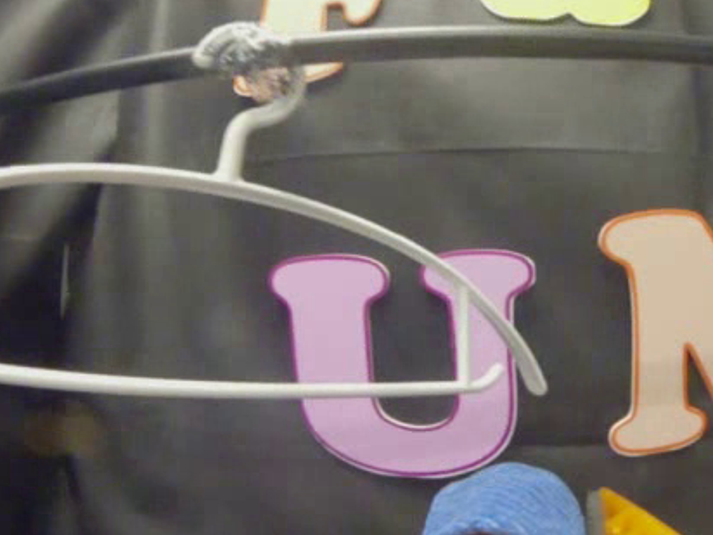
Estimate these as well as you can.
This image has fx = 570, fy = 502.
distance camera the black rail at pixel (497, 44)
(A) 18.6 in
(B) 4.5 in
(C) 37.6 in
(D) 9.2 in
-> D
So is pixel (307, 366) further from the camera than 20 in, would you say?
(A) No
(B) Yes
-> B
Do you think pixel (308, 191) or pixel (559, 421) is closer to the camera?
(A) pixel (559, 421)
(B) pixel (308, 191)
-> A
how far away is pixel (147, 203) from the camera in this shot
(A) 49.6 in
(B) 26.1 in
(C) 13.7 in
(D) 94.4 in
-> B
What is the distance between the camera and pixel (293, 219)?
(A) 46.8 in
(B) 26.5 in
-> B
Pixel (225, 116) — depth?
(A) 15.8 in
(B) 5.7 in
(C) 9.4 in
(D) 26.3 in
-> D
What is the Euclidean distance between pixel (147, 203) and the black rail at pixel (497, 44)?
(A) 10.9 in
(B) 21.3 in
(C) 5.5 in
-> B
